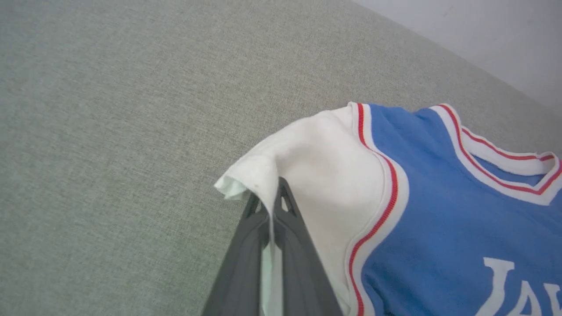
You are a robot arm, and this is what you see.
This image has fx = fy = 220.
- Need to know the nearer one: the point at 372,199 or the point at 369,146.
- The point at 372,199, by the look of it.
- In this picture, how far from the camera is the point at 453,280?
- It's about 138mm away.
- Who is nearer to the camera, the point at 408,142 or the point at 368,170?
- The point at 368,170 is nearer the lens.
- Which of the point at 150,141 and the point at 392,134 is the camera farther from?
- The point at 392,134 is the farther one.
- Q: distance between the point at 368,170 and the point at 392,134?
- Somewhere around 49mm.
